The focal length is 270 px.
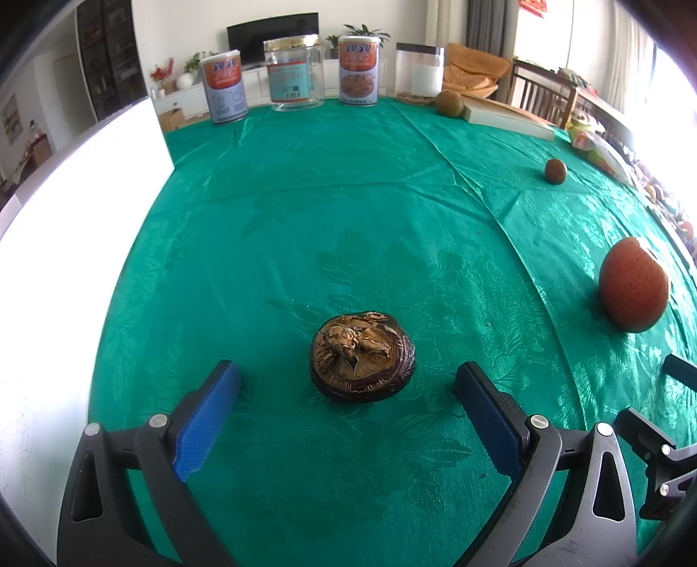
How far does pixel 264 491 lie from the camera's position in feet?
0.268

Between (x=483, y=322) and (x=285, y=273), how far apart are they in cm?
11.1

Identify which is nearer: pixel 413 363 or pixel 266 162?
pixel 413 363

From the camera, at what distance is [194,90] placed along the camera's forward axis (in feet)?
5.713

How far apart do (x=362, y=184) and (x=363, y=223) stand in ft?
0.159

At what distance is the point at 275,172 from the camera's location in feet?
0.716

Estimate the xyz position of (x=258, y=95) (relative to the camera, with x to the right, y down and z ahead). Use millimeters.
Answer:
(-815, -1809, 1960)

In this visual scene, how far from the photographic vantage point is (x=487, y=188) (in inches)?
8.09

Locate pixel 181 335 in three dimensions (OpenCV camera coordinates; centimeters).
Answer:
(-8.8, 2.5, 12.4)

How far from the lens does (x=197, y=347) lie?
120mm

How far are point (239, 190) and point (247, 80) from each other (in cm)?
258.6

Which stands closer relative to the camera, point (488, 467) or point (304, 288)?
point (488, 467)

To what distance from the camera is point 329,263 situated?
152 millimetres

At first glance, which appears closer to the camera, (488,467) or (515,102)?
(488,467)

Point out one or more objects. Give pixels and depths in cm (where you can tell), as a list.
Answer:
- book (508, 120): 31.9 cm
- dark wrinkled fruit (362, 356): 9.3 cm
- red apple (634, 286)
- small brown fruit (556, 171): 21.3 cm
- green round fruit (450, 104): 31.5 cm

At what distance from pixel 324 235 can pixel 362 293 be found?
1.96 inches

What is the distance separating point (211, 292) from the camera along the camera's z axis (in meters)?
0.141

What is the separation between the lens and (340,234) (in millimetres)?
167
